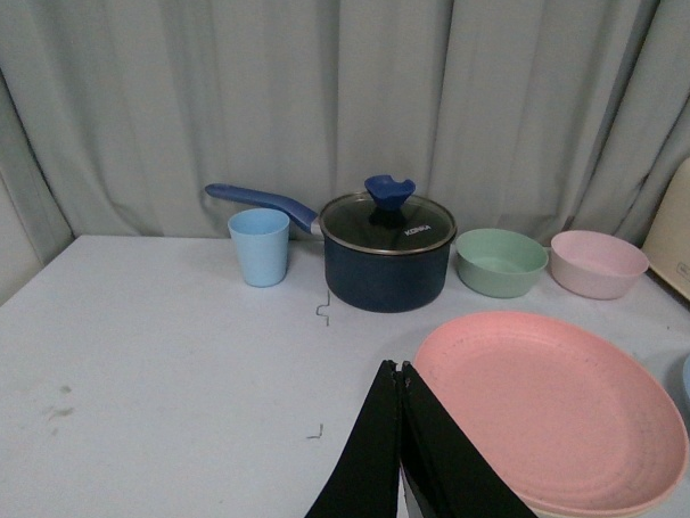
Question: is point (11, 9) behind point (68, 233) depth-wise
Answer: No.

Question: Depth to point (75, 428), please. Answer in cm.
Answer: 40 cm.

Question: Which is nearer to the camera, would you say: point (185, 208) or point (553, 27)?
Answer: Point (553, 27).

